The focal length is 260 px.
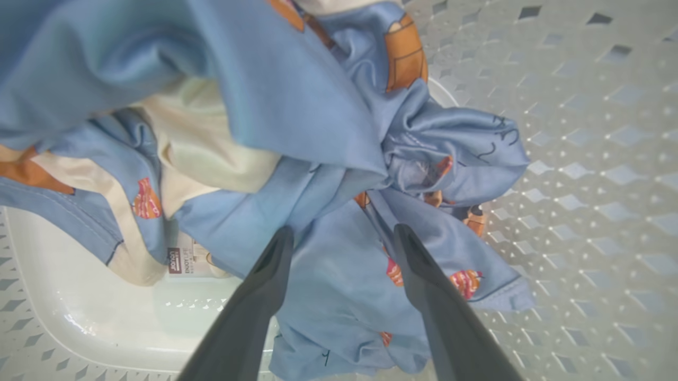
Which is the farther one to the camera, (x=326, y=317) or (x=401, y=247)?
(x=326, y=317)

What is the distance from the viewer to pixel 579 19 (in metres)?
0.069

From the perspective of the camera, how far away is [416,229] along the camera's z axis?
4.34 inches

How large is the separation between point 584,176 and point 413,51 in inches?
2.90

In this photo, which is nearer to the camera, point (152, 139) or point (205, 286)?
point (152, 139)

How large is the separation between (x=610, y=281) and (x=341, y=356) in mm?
120

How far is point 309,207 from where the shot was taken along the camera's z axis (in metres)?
0.094

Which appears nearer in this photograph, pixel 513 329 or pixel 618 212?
pixel 618 212

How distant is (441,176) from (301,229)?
2.20 inches

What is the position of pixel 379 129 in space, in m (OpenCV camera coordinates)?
(0.014, -0.025, 0.089)

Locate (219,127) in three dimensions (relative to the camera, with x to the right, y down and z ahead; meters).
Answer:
(-0.036, -0.022, 0.076)

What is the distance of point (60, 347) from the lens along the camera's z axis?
12.4 cm

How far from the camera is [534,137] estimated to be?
10.4cm

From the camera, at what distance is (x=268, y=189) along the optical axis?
9.4cm

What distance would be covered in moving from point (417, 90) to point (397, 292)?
80 millimetres

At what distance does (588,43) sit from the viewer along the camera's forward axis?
0.235 feet

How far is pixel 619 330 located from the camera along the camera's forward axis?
76 millimetres

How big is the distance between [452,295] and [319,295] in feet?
0.206

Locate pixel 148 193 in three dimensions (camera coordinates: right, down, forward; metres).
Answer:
(-0.079, -0.004, 0.104)

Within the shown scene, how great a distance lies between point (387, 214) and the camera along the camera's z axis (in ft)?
0.361

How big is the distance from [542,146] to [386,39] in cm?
7.6
